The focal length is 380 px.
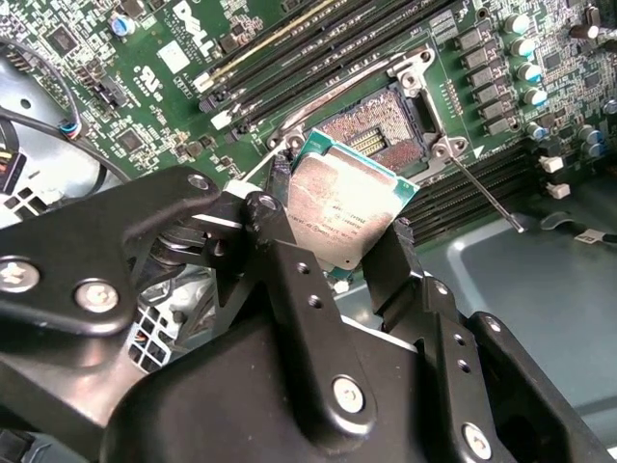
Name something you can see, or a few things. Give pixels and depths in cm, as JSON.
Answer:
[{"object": "cpu", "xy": [348, 205], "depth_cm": 14.3}]

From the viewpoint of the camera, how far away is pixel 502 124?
0.213 metres

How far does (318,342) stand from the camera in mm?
71

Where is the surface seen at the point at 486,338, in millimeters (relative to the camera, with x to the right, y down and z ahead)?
(49, 30, 103)

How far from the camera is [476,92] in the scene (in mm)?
206

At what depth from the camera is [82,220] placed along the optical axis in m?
0.076

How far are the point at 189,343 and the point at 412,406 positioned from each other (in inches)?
11.16

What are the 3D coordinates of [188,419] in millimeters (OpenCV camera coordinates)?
(-17, 27, 55)

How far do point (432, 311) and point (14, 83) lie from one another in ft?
0.849

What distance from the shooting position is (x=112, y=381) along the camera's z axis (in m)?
0.062

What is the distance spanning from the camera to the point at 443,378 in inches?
3.08

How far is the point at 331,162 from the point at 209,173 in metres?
0.120

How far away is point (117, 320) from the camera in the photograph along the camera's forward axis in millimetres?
61

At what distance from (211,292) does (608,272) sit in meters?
0.256

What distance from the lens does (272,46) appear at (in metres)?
0.196

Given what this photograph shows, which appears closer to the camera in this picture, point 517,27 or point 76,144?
point 517,27

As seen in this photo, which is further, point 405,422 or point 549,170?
point 549,170

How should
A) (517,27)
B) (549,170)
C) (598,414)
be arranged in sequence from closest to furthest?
1. (598,414)
2. (517,27)
3. (549,170)
